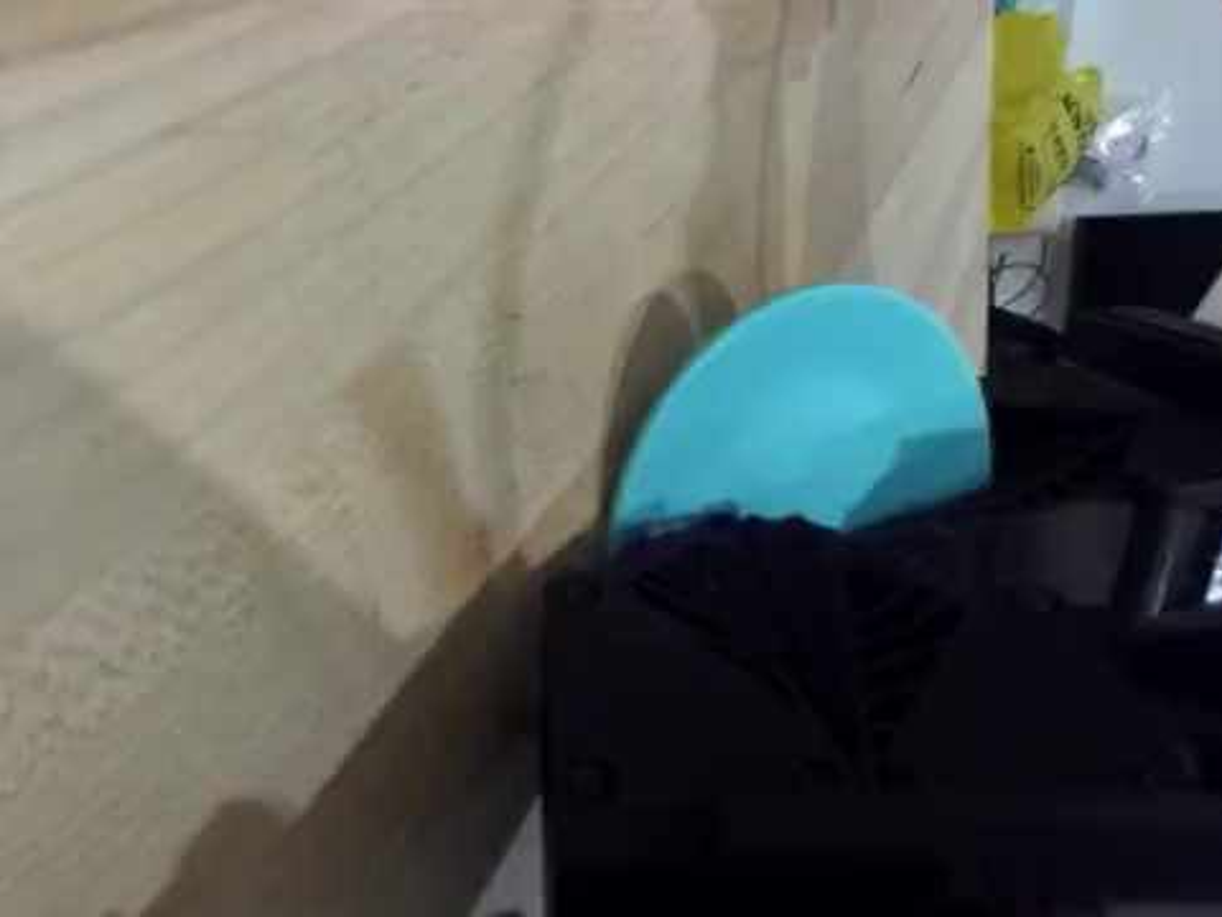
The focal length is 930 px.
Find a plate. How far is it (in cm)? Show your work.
Location: (803, 419)
Endpoints: (647, 419), (980, 397)
Apparent span = √((980 - 647)² + (419 - 397)²) = 334 px
True span ≈ 6.8 cm
Distance = focal length × true span / apparent span = 930 × 6.8 / 334 = 18.9 cm
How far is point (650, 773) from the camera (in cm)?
10.1
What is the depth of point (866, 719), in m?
0.111
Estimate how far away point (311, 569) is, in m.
0.120
